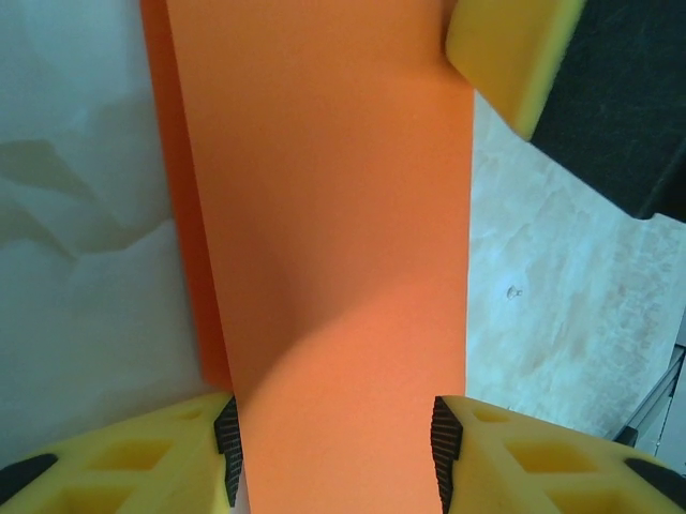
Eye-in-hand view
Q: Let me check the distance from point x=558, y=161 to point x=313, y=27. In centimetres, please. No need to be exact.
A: 6 centimetres
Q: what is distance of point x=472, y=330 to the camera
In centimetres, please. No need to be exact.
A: 17 centimetres
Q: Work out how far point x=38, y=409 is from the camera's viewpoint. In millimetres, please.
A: 75 millimetres
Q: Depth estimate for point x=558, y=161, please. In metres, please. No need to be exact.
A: 0.10 metres
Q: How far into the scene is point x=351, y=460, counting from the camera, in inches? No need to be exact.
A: 5 inches
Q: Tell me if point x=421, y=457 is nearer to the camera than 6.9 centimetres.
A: no
